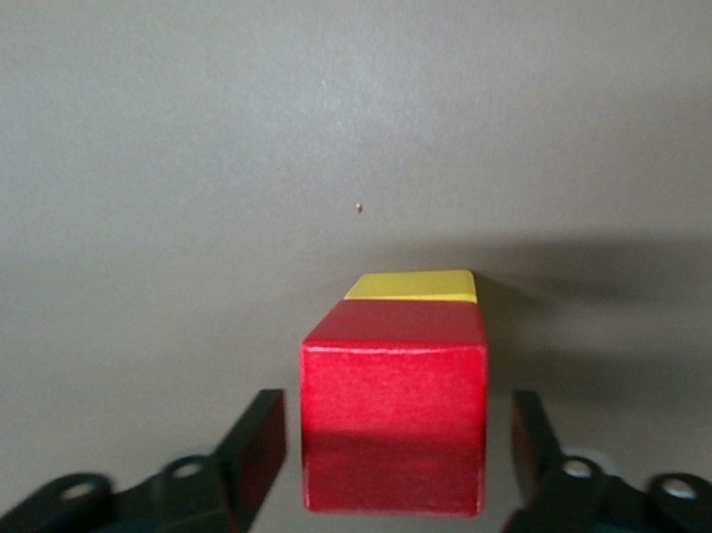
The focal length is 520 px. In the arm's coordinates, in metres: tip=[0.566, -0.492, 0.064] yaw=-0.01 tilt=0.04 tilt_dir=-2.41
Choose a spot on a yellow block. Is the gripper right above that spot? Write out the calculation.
Yellow block: at (412, 286)
Spot straight below the gripper: (398, 413)
Gap right in the picture ≈ 0.003 m
Gap up in the picture ≈ 0.030 m
Picture right, in the arm's axes = (cos(yaw), sin(yaw)) = (cos(-0.01), sin(-0.01)) = (1.000, -0.010)
Picture up, in the arm's axes = (-sin(yaw), cos(yaw)) = (0.010, 1.000)
Move = gap right * picture right + gap up * picture up = 0.003 * (1.000, -0.010) + 0.030 * (0.010, 1.000) = (0.003, 0.030) m
New position = tip + move = (0.566, -0.492) + (0.003, 0.030) = (0.569, -0.462) m
Length of the move = sqrt(0.003^2 + 0.030^2) = 0.030 m
Lined up (within 0.02 m)? 0.030 >= 0.02, so no
